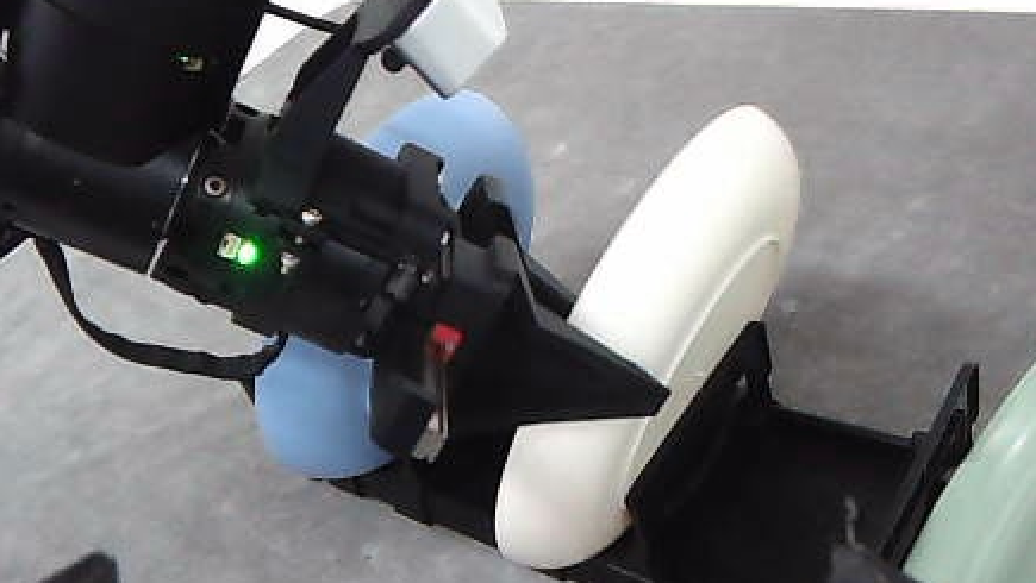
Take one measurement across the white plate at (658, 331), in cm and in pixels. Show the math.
Physical size ~ 18.7 cm
Edge pixels: (509, 557), (781, 129)
Size in the image = sqrt((781 - 509)**2 + (557 - 129)**2) = 507 px
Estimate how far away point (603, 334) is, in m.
0.345
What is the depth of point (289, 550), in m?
0.555
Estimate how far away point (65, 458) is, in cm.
68.3
